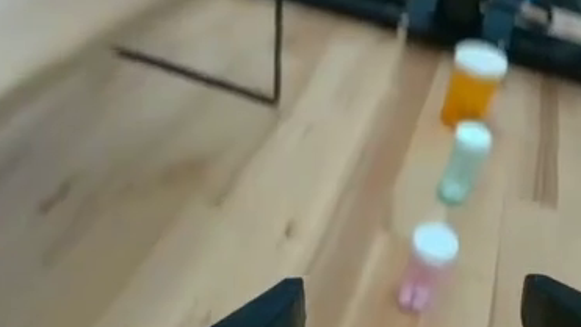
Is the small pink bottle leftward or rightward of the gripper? right
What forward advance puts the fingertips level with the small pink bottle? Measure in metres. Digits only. 0.166
